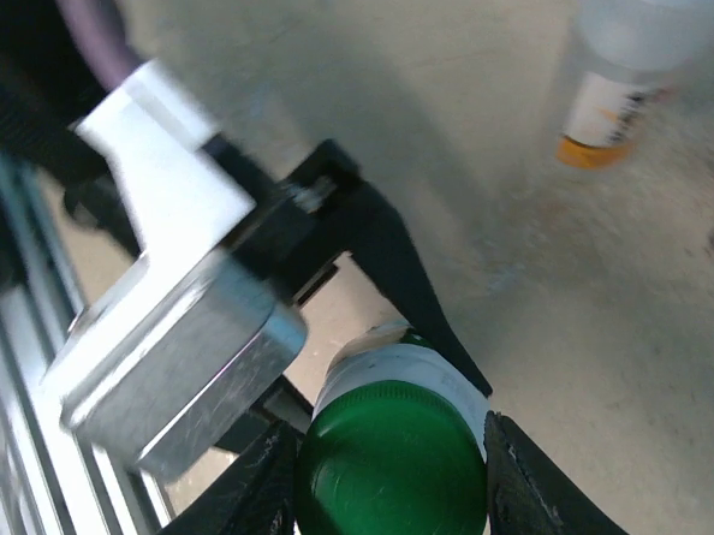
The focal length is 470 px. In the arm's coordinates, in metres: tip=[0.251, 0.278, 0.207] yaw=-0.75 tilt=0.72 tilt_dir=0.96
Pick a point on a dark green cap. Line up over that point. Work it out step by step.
Dark green cap: at (391, 483)
Going straight down, the gripper lands at: (392, 442)
Error right in the image: about 0.002 m
Error up in the image: about -0.006 m
Image right, in the arm's axes = (cos(yaw), sin(yaw)) = (cos(-0.75), sin(-0.75)) = (0.732, -0.682)
Image up, in the arm's axes = (-sin(yaw), cos(yaw)) = (0.682, 0.732)
Move = error right * image right + error up * image up = 0.002 * (0.732, -0.682) + (-0.006) * (0.682, 0.732) = (-0.003, -0.006) m
New position = tip + move = (0.251, 0.278) + (-0.003, -0.006) = (0.248, 0.272) m
Length of the move = sqrt((-0.003)^2 + (-0.006)^2) = 0.007 m
Lined up already (within 0.02 m)? 0.007 < 0.02, so yes
